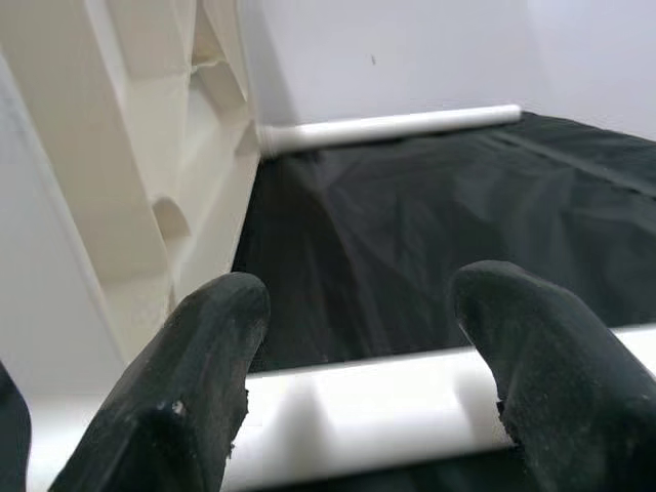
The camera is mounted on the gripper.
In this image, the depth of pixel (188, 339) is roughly 0.066 m.
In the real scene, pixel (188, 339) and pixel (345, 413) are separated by 0.104 m, point to point.
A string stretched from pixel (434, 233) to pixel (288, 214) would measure 0.135 m.
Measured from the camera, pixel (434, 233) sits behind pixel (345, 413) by 0.152 m.
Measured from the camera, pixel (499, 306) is 0.081 m away.
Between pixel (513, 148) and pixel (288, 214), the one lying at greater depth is pixel (513, 148).
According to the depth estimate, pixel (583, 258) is 0.249 m from the camera.
